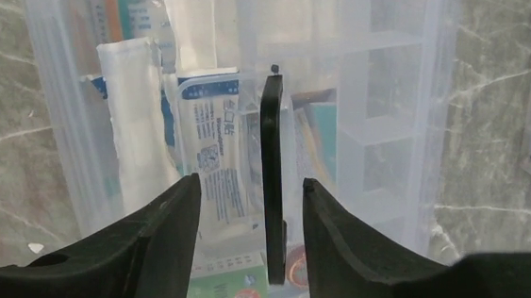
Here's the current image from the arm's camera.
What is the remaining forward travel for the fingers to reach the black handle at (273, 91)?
roughly 2.1 cm
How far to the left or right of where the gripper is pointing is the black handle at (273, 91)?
right 0.8 cm
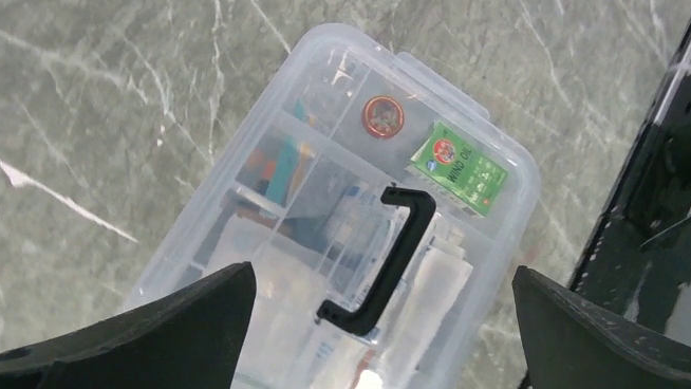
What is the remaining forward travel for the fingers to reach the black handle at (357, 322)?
roughly 1.8 cm
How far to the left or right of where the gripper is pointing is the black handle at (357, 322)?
left 1.5 cm
